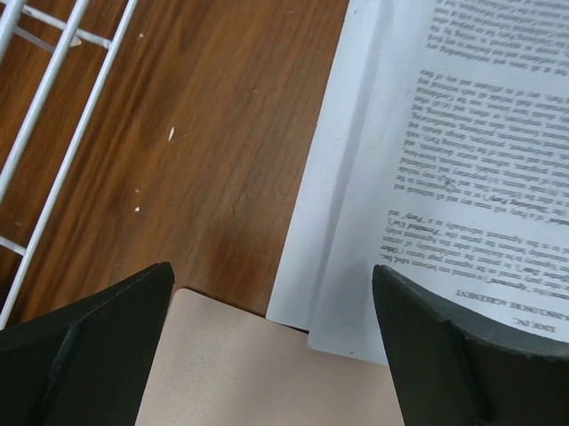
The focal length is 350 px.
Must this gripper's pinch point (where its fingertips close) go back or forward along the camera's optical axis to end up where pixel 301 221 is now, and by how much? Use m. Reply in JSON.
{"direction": "forward", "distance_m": 0.024}

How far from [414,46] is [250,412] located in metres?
0.200

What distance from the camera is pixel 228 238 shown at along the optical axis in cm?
17.7

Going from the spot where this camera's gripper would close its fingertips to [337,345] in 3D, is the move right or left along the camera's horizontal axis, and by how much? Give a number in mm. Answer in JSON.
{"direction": "right", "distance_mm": 32}

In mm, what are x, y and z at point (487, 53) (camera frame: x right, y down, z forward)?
(93, -77, 162)

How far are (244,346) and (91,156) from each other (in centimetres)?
13.0

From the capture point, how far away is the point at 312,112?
17.2 cm

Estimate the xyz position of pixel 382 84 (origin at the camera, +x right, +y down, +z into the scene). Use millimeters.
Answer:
(45, -64, 167)

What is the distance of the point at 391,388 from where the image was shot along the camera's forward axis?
170 mm

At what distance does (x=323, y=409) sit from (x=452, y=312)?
111 millimetres

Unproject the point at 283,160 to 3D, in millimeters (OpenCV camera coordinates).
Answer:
(-4, -28, 174)

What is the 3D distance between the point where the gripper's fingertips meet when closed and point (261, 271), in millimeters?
29

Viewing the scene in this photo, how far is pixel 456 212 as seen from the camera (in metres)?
0.165

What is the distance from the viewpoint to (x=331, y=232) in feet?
0.561

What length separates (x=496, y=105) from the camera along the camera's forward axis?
162 mm

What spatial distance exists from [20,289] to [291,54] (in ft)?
0.636

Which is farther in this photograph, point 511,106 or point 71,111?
point 71,111

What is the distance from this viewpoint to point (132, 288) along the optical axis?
4.41 inches

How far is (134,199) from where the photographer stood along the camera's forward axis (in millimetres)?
182

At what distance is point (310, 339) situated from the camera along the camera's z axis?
0.173 meters

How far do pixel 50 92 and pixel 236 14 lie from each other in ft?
0.358

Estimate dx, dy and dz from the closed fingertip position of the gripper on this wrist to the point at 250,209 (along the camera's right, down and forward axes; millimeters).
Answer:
(-12, -28, 28)
